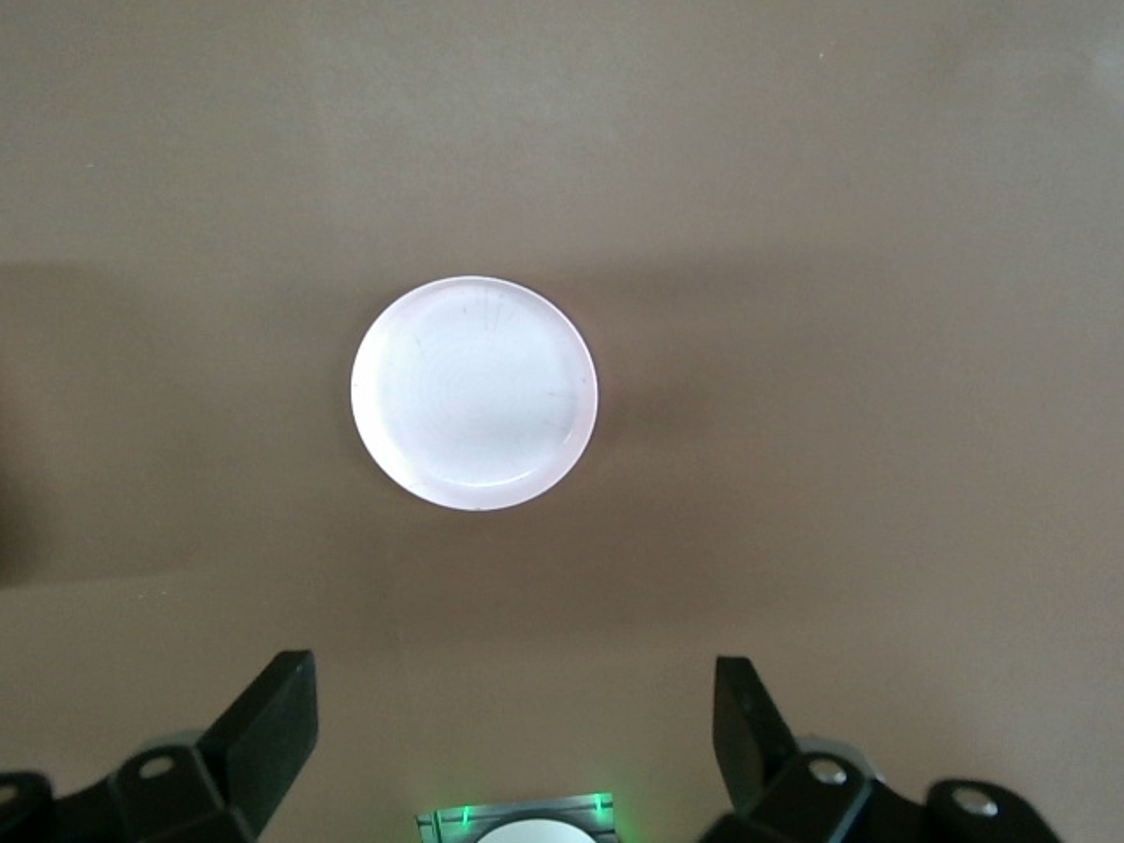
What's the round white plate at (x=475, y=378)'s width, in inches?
7.3

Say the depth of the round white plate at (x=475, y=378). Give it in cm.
52.6

